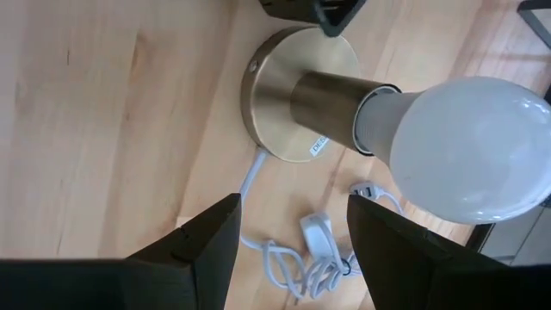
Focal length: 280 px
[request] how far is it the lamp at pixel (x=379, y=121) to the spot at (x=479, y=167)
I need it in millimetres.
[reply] About 43 mm apart.
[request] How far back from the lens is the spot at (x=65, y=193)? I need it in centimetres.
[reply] The spot at (x=65, y=193) sits about 16.1 cm away.
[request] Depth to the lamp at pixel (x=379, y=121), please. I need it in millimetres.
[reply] It's roughly 124 mm from the lens.
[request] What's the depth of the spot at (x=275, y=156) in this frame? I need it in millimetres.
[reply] Close to 206 mm.
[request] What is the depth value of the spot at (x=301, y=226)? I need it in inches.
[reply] Estimated at 10.2 in.
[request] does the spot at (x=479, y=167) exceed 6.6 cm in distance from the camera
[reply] Yes
